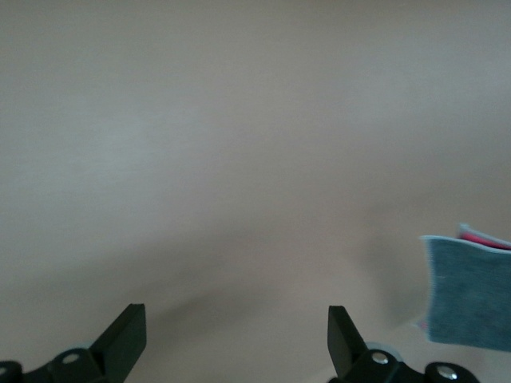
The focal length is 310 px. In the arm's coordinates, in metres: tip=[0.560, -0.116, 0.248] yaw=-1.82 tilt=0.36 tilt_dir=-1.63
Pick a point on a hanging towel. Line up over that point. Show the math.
Hanging towel: pixel (467, 291)
Where the gripper would land: (183, 240)
Offset right in the image ≈ 0.288 m
Offset up in the image ≈ -0.054 m
Image right, in the arm's axes = (cos(yaw), sin(yaw)) = (cos(-1.82), sin(-1.82)) = (-0.247, -0.969)
Image up, in the arm's axes = (-sin(yaw), cos(yaw)) = (0.969, -0.247)
Move = offset right * image right + offset up * image up = 0.288 * (-0.247, -0.969) + (-0.054) * (0.969, -0.247) = (-0.123, -0.266) m
New position = tip + move = (0.560, -0.116) + (-0.123, -0.266) = (0.437, -0.382) m
Length of the move = sqrt((-0.123)^2 + (-0.266)^2) = 0.293 m
Lined up before moving (within 0.02 m)? 0.293 >= 0.02, so no
